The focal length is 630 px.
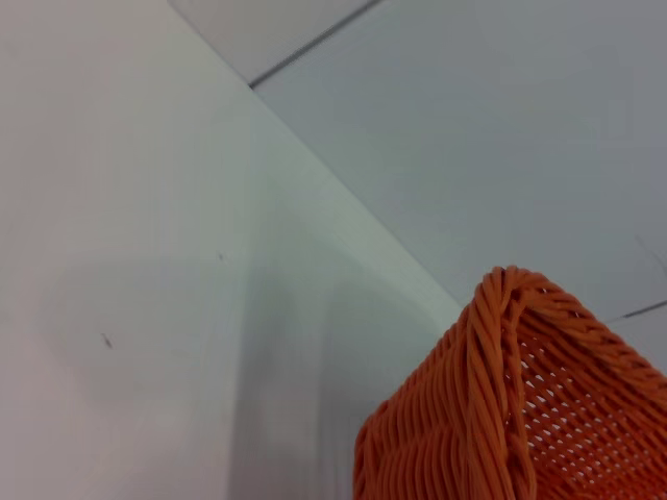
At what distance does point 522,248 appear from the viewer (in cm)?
50.1

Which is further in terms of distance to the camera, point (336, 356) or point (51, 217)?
point (336, 356)

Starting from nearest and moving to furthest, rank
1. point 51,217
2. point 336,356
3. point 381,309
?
point 51,217 < point 336,356 < point 381,309

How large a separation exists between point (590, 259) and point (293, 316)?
11.49 inches

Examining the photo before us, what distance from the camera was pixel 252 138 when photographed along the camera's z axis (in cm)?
37.3

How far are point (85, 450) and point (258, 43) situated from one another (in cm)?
26.4

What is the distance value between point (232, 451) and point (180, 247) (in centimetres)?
8.8

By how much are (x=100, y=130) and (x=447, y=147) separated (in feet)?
0.801

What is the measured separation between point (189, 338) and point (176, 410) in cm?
3.2

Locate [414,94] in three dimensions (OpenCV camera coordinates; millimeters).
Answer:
(56, -101, 404)

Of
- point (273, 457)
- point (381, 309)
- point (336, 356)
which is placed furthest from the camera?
point (381, 309)

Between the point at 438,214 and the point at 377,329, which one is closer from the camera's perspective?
the point at 377,329

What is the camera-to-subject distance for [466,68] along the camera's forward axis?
39.0 cm

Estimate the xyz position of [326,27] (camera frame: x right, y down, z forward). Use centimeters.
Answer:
(0.0, -13.2, 37.3)

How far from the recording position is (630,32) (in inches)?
14.74

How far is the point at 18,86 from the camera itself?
9.32 inches

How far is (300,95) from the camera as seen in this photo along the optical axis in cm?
40.4

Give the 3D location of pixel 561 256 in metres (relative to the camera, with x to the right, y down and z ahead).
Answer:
(0.186, 0.003, 0.506)

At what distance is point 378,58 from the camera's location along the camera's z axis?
0.386m

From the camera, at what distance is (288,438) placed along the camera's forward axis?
27.9 centimetres

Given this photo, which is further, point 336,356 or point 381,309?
point 381,309

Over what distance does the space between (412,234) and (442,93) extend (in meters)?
0.126

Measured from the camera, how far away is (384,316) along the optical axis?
1.369ft
